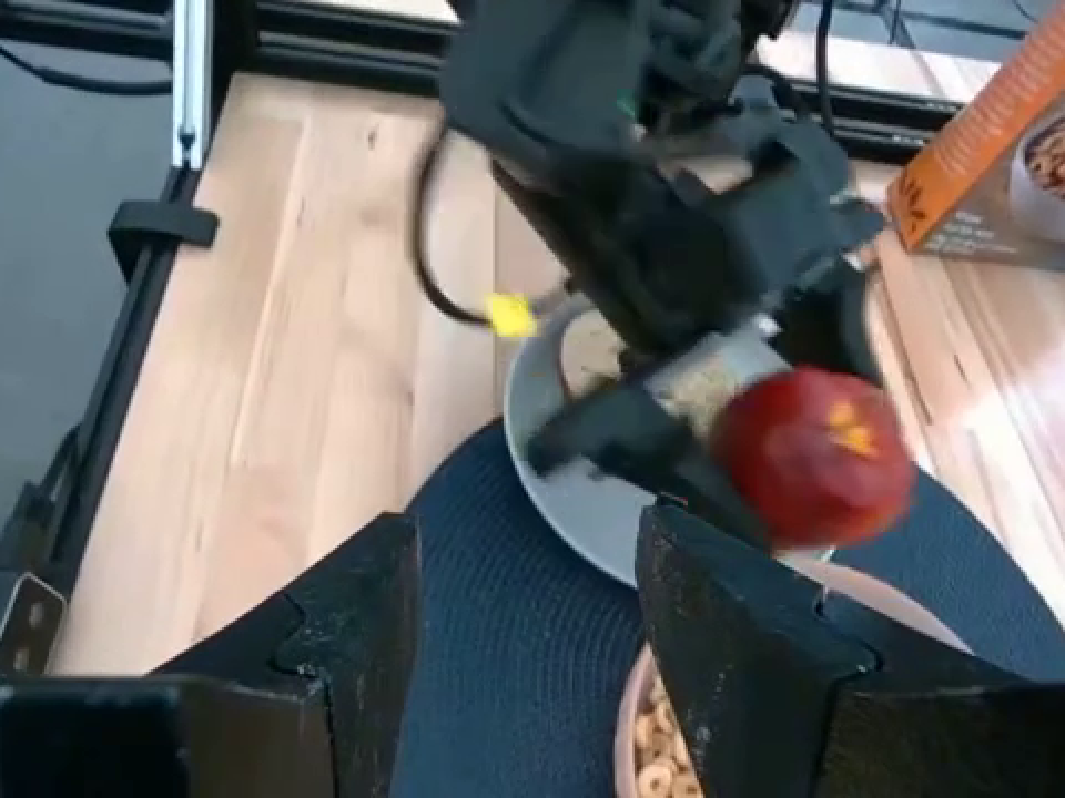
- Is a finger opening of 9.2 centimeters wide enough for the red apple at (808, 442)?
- Yes
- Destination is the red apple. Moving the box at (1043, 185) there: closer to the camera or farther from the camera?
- Closer
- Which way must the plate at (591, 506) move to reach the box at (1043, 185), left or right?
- Right
